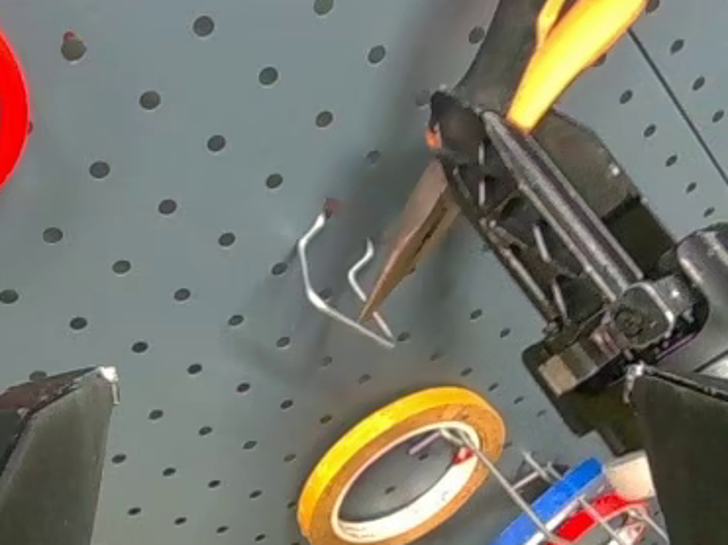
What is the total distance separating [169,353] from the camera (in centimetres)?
26.5

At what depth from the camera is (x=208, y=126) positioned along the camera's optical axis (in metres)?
0.22

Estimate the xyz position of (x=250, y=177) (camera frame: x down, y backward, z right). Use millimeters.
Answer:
(-29, -239, -35)

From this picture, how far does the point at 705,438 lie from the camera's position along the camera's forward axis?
0.09m

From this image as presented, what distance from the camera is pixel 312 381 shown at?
30.6 cm

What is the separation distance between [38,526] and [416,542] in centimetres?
36.5

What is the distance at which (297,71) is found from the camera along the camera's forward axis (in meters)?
0.23

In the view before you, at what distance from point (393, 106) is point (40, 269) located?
118 mm

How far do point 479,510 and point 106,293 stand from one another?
26.5 centimetres

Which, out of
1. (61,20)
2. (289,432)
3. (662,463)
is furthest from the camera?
(289,432)

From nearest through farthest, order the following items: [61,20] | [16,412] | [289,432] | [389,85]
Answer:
1. [16,412]
2. [61,20]
3. [389,85]
4. [289,432]

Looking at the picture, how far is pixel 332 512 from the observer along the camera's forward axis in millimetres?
347

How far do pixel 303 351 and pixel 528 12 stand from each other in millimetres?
145

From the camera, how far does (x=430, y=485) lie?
1.270 feet

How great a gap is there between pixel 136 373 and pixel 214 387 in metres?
0.03

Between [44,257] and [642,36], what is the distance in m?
0.22

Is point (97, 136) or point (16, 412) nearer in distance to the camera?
point (16, 412)

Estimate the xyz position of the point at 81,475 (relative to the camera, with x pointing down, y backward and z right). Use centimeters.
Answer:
(2.5, -9.0, -3.4)

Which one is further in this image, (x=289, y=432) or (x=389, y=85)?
(x=289, y=432)

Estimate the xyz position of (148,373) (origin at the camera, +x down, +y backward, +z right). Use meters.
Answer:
(0.035, -0.265, -0.075)

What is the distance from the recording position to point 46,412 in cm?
8.0

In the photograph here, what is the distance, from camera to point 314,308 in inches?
11.14

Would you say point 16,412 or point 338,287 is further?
point 338,287
